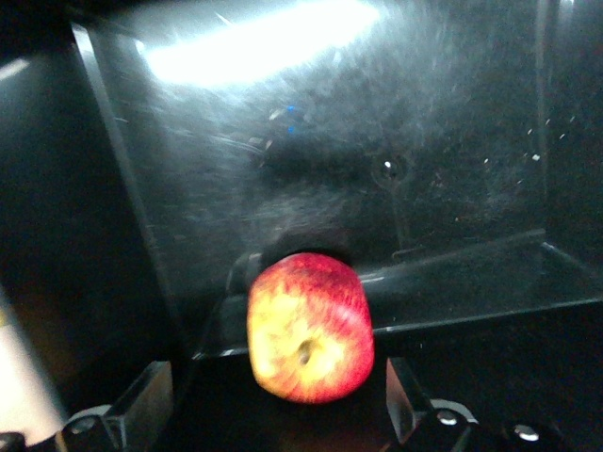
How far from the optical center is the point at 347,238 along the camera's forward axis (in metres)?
0.221

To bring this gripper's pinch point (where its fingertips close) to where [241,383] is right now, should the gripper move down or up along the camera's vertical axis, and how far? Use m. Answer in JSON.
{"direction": "down", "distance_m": 0.034}

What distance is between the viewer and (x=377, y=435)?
0.589ft

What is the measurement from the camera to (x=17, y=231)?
138mm

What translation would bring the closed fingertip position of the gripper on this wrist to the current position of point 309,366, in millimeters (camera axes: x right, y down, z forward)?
(13, 4, 11)

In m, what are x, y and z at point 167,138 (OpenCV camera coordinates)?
(-0.075, -0.050, 0.200)

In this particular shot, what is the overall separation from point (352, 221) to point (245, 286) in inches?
3.12

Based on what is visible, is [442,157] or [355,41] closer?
[355,41]

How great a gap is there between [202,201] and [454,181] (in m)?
0.146

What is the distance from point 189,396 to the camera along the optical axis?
224 mm

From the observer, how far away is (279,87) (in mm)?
191

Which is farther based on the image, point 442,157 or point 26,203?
point 442,157

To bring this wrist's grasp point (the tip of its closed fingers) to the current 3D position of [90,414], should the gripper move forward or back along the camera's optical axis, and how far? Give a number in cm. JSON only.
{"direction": "back", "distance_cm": 5.6}

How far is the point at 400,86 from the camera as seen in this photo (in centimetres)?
19.1

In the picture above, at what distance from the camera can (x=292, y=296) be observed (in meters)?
0.176

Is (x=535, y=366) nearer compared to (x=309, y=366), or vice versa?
(x=309, y=366)

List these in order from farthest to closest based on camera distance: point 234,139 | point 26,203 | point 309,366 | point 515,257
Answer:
point 515,257
point 234,139
point 309,366
point 26,203

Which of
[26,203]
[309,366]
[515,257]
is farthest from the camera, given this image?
[515,257]

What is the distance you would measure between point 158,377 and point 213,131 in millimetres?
125

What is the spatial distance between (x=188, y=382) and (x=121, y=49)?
19.8 centimetres

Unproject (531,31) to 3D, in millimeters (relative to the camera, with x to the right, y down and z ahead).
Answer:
(115, -101, 183)

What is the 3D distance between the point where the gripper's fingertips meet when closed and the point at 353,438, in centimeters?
5.7

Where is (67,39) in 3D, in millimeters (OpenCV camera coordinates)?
(-116, -93, 177)

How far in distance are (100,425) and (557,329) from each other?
0.801 ft

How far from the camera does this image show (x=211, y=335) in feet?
0.803

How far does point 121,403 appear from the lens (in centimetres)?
11.7

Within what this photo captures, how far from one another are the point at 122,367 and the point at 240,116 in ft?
0.478
